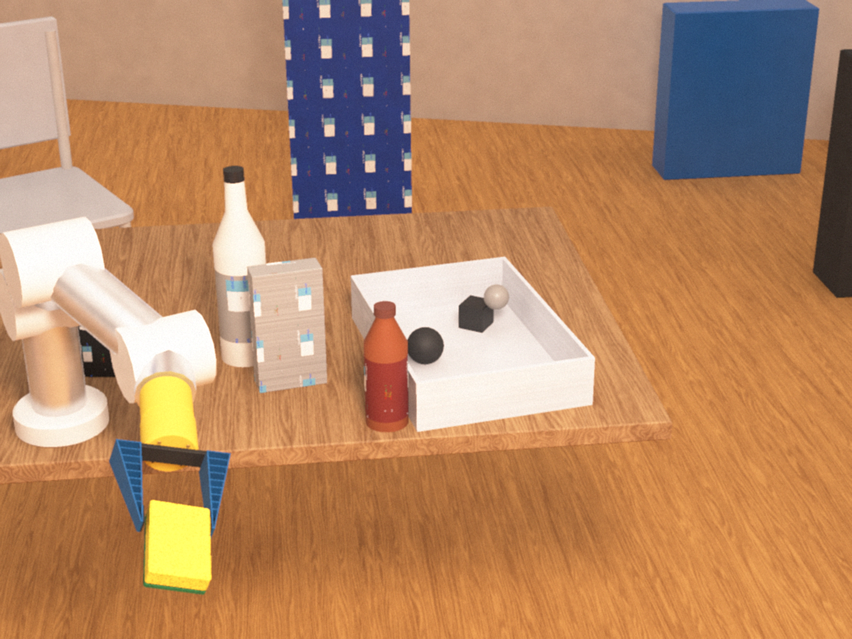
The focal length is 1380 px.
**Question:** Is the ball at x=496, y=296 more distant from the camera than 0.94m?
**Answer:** Yes

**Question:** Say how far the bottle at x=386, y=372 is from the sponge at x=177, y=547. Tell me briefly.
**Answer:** A straight line from the bottle at x=386, y=372 to the sponge at x=177, y=547 would be 0.46m long.

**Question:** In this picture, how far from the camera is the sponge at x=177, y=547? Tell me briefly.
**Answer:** The sponge at x=177, y=547 sits 1.48m from the camera.

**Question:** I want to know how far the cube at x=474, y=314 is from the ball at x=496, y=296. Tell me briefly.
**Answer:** The straight-line distance between the cube at x=474, y=314 and the ball at x=496, y=296 is 0.05m.

